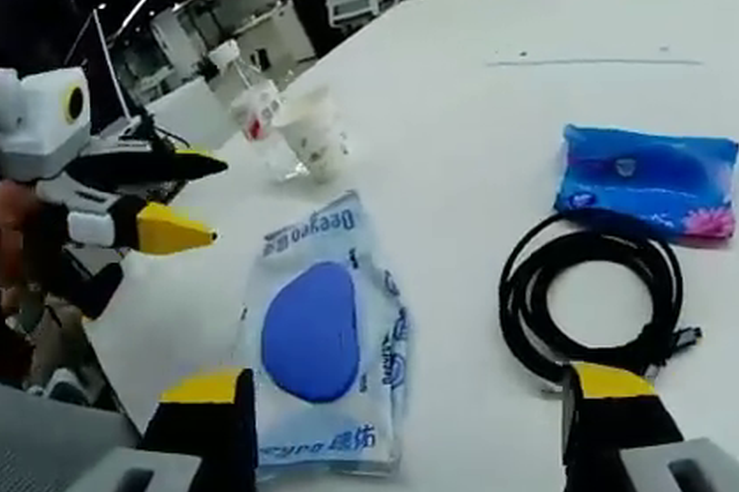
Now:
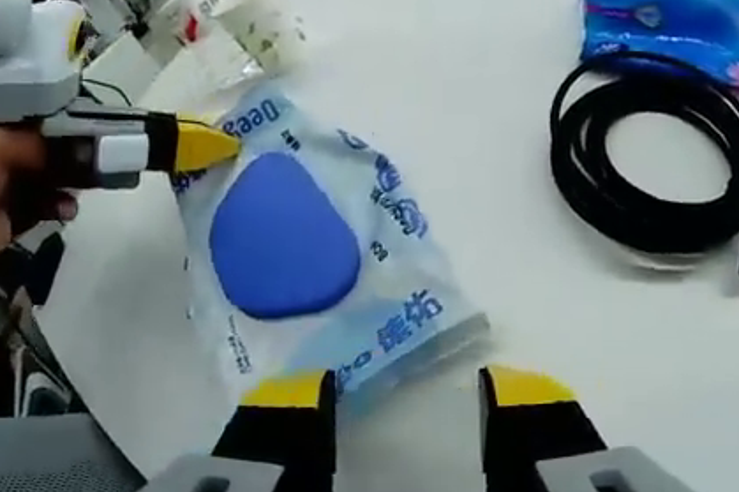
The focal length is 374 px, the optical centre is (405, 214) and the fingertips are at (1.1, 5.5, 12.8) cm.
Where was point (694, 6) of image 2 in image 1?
[666, 156]
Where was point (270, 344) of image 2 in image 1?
[275, 409]
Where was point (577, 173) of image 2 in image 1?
[516, 321]
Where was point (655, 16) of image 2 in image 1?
[630, 167]
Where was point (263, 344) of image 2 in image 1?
[271, 407]
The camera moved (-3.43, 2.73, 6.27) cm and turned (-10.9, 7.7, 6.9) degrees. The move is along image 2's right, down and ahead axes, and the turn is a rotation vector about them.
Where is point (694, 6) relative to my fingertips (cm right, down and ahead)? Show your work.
Same point in image 1: (666, 156)
Lens distortion: too large to triangulate
Estimated depth ≈ 14.4 cm
Right of the camera ≈ 17.1 cm
Down from the camera ≈ -12.3 cm
From the fingertips = (right, down, depth) − fingertips = (17.1, -12.3, 14.4) − (1.1, 5.5, 12.8) = (16.0, -17.8, 1.6) cm
If I closed now, would that point be between the fingertips? no
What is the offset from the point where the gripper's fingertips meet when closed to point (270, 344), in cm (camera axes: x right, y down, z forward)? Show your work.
Same point in image 1: (275, 409)
Lens distortion: too large to triangulate
Estimated depth ≈ 14.6 cm
Right of the camera ≈ -5.8 cm
Down from the camera ≈ 5.6 cm
From the fingertips = (right, down, depth) − fingertips = (-5.8, 5.6, 14.6) − (1.1, 5.5, 12.8) = (-6.9, 0.1, 1.8) cm
If I closed now, would that point be between the fingertips? no
